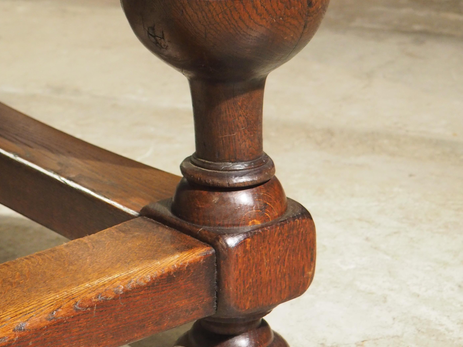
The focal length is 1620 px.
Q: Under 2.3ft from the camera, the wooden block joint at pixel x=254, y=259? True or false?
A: False.
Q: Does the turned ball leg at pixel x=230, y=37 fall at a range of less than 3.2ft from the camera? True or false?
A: False.
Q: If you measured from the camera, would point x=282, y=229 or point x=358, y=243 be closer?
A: Point x=282, y=229.
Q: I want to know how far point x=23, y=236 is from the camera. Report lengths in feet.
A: Approx. 6.1ft.
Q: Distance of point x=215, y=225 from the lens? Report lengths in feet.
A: Approx. 4.7ft.
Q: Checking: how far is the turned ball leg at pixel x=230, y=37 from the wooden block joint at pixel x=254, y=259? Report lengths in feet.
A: Approx. 0.7ft.
